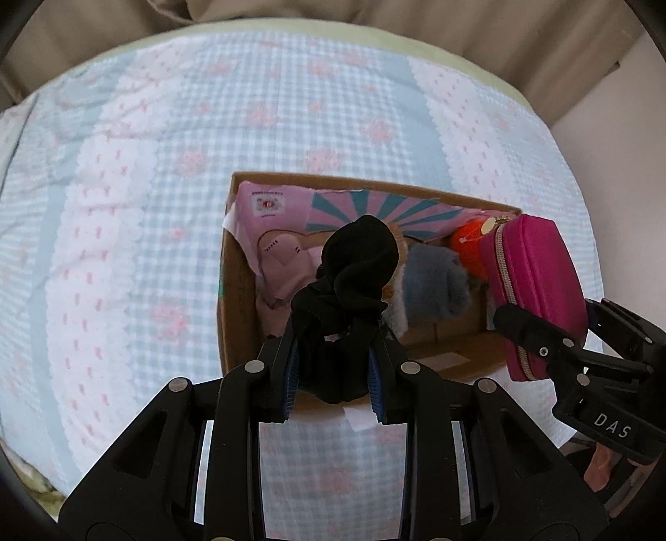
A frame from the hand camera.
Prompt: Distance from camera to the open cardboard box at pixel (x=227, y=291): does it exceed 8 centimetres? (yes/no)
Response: Yes.

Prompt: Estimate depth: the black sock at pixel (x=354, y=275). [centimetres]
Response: Approx. 9.9 centimetres.

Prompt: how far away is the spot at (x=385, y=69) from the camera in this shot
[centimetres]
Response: Approx. 38.9 centimetres.

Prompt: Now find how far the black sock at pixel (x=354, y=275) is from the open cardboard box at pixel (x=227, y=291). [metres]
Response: Approx. 0.102 metres.

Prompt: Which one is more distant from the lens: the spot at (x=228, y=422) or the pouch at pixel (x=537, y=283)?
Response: The pouch at pixel (x=537, y=283).

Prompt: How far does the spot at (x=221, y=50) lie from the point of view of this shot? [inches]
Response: Approx. 12.8 inches.

